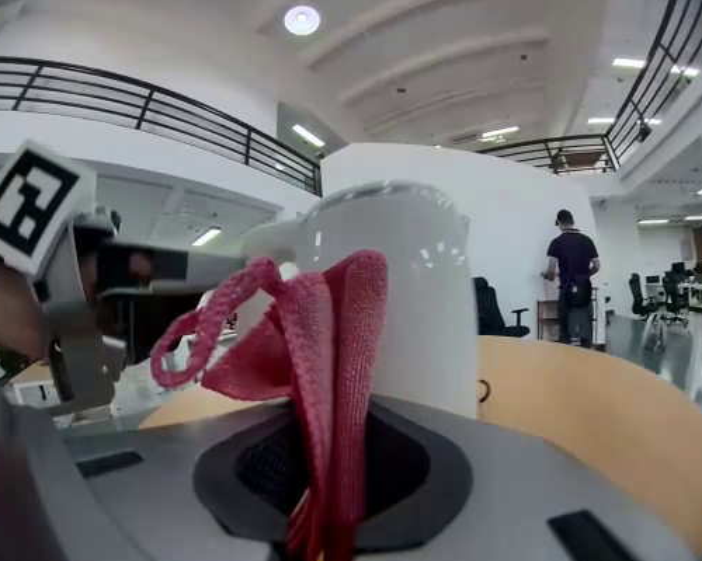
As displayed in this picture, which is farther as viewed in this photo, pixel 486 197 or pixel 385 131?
pixel 385 131

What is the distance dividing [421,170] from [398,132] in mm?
4852

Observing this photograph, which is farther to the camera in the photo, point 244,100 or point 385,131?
point 385,131

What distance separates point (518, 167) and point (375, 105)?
4.940 m

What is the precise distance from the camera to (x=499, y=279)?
99.68 inches

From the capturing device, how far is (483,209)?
2.627 m

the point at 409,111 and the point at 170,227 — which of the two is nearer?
the point at 170,227

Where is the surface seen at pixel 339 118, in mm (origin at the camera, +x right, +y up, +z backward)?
(-264, 4391, -4990)

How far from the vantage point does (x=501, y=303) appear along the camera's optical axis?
2494 mm

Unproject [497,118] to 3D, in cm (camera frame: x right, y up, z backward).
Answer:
(493.1, 535.9, -540.1)

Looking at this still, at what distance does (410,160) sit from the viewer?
3095 mm

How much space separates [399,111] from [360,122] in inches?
50.01

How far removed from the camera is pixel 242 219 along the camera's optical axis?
368.4cm

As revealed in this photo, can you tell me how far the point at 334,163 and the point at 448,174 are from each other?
2084 mm

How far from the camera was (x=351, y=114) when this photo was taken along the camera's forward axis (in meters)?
5.540

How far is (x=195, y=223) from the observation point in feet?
11.147

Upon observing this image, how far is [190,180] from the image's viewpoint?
6.565 feet
